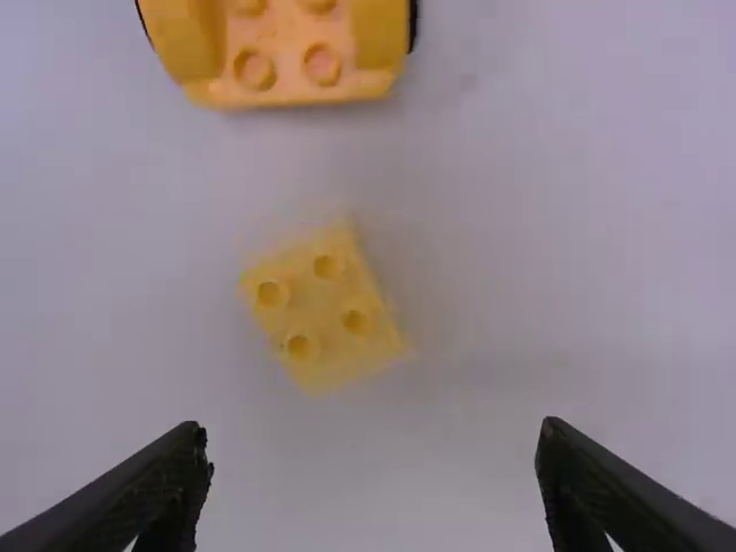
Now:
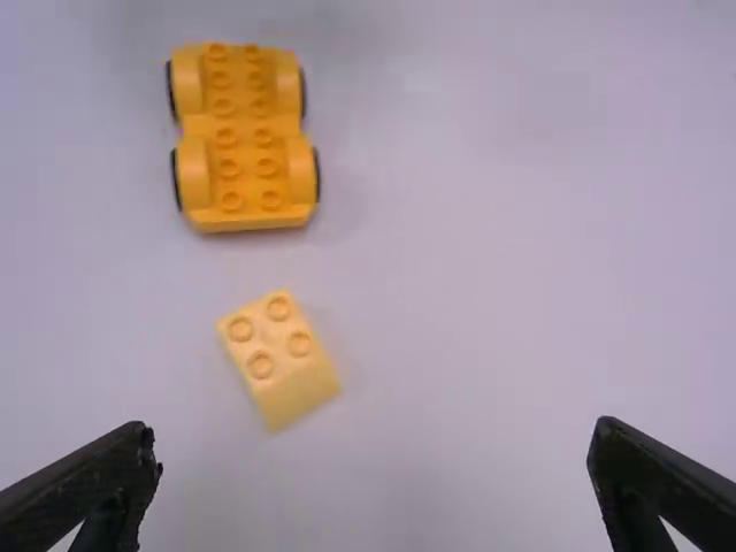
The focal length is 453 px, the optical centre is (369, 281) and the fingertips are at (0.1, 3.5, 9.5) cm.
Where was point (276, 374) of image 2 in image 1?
[320, 346]
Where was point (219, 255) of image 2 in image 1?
[251, 137]
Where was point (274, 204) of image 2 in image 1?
[327, 71]
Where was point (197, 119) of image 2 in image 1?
out of view
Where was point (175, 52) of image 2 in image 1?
out of view
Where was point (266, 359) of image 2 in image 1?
[307, 330]
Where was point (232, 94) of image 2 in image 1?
out of view
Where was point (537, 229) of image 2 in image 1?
out of view
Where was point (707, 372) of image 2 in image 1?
out of view
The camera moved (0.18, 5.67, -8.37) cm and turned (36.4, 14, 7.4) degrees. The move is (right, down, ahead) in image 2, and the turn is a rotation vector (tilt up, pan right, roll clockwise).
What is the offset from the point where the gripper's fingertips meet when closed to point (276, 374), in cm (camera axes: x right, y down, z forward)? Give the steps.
Same point in image 1: (320, 346)
Lens distortion: small
With the camera's turn undone = (320, 346) rotated by (-36.4, -14, -7.4) degrees = (191, 770)
Parallax in y = 770 - 374 = 396 px
Pixels from centre = 770 - 281 = 489 px
Depth = (focal length · move down - pixels from centre · move ahead) / parallax = (453 · 5.67 - 489 · (-8.37)) / 396 = (2568.51 - (-4092.93)) / 396 = 6661.44 / 396 = 16.8 cm
Right of the camera = (x - centre x) · depth / focal length = (276 - 369) · 16.8 / 453 = -3.4 cm
Down from the camera = (y - centre y) · depth / focal length = (374 - 281) · 16.8 / 453 = 3.4 cm
From the fingertips = (right, down, depth) - fingertips = (-3.4, 3.4, 16.8) - (0.1, 3.5, 9.5) = (-3.5, -0.1, 7.3) cm
Would closing now pinch that exact spot? no
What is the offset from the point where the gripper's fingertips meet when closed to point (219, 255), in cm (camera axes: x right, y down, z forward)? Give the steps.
Same point in image 1: (251, 137)
Lens distortion: small
With the camera's turn undone = (251, 137) rotated by (-36.4, -14, -7.4) degrees = (115, 464)
Parallax in y = 464 - 255 = 209 px
Pixels from centre = 464 - 281 = 183 px
Depth = (focal length · move down - pixels from centre · move ahead) / parallax = (453 · 5.67 - 183 · (-8.37)) / 209 = (2568.51 - (-1531.71)) / 209 = 4100.22 / 209 = 19.6 cm
Right of the camera = (x - centre x) · depth / focal length = (219 - 369) · 19.6 / 453 = -6.5 cm
Down from the camera = (y - centre y) · depth / focal length = (255 - 281) · 19.6 / 453 = -1.1 cm
From the fingertips = (right, down, depth) - fingertips = (-6.5, -1.1, 19.6) - (0.1, 3.5, 9.5) = (-6.6, -4.6, 10.1) cm
Would closing now pinch that exact spot? no
